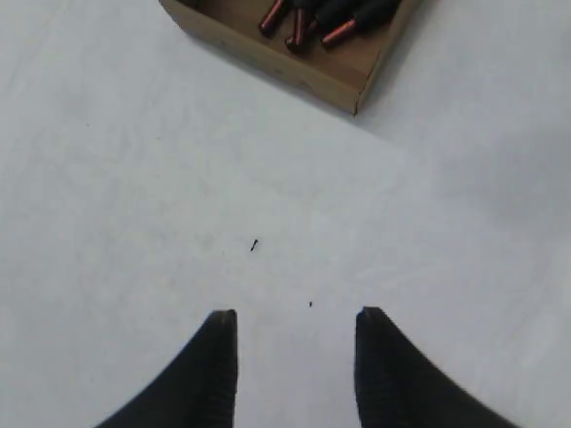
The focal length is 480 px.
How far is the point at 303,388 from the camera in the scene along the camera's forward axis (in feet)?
1.100

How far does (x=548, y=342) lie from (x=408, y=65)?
0.206 metres

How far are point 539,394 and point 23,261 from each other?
1.214 ft

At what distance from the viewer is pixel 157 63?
13.71 inches

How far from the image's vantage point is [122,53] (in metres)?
0.351

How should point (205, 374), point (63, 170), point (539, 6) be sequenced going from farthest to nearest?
1. point (63, 170)
2. point (539, 6)
3. point (205, 374)

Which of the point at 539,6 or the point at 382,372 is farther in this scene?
the point at 539,6

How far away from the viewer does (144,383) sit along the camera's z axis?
34.8 cm

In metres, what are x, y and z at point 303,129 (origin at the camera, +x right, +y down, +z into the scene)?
(0.013, -0.059, 0.335)

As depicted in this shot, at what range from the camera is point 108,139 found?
13.88 inches

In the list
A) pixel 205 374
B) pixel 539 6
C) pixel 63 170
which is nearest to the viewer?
pixel 205 374

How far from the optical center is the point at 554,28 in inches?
12.40

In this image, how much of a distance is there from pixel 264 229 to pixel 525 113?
0.194 m

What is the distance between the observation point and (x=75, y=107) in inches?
14.00

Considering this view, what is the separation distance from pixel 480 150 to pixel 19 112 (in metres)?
0.333

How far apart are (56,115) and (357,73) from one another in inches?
8.76

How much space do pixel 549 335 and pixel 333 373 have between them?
144 millimetres

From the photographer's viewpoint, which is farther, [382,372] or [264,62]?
[264,62]

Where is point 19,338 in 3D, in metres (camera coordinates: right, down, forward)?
(-0.194, 0.091, 0.360)

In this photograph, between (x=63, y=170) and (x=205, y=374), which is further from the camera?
(x=63, y=170)

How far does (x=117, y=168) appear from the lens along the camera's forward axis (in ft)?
1.154

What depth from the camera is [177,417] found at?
75 millimetres

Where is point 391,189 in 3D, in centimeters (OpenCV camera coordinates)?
(7.3, -1.7, 32.8)
